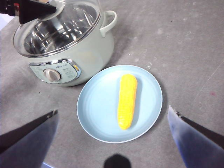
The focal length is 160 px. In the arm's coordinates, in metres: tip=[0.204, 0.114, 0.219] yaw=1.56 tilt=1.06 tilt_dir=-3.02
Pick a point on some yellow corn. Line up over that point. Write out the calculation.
Yellow corn: pixel (127, 100)
Going straight down, the gripper lands at: (139, 166)
Error right in the image: about -0.009 m
Error up in the image: about 0.119 m
Image right, in the arm's axes = (cos(yaw), sin(yaw)) = (cos(1.56), sin(1.56)) = (0.011, 1.000)
Image up, in the arm's axes = (-sin(yaw), cos(yaw)) = (-1.000, 0.011)
Move = error right * image right + error up * image up = -0.009 * (0.011, 1.000) + 0.119 * (-1.000, 0.011) = (-0.119, -0.008) m
Target = tip + move = (0.204, 0.114) + (-0.119, -0.008) = (0.085, 0.106) m
Distance to move = sqrt((-0.119)^2 + (-0.008)^2) = 0.119 m
Lined up already (within 0.02 m)? 0.119 >= 0.02, so no
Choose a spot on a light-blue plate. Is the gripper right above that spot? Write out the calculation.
Light-blue plate: pixel (94, 104)
Going straight down, the gripper lands at: (139, 166)
Error right in the image: about -0.096 m
Error up in the image: about 0.140 m
Image right, in the arm's axes = (cos(yaw), sin(yaw)) = (cos(1.56), sin(1.56)) = (0.011, 1.000)
Image up, in the arm's axes = (-sin(yaw), cos(yaw)) = (-1.000, 0.011)
Move = error right * image right + error up * image up = -0.096 * (0.011, 1.000) + 0.140 * (-1.000, 0.011) = (-0.141, -0.094) m
Target = tip + move = (0.204, 0.114) + (-0.141, -0.094) = (0.063, 0.020) m
Distance to move = sqrt((-0.141)^2 + (-0.094)^2) = 0.169 m
Lined up (within 0.02 m)? 0.169 >= 0.02, so no
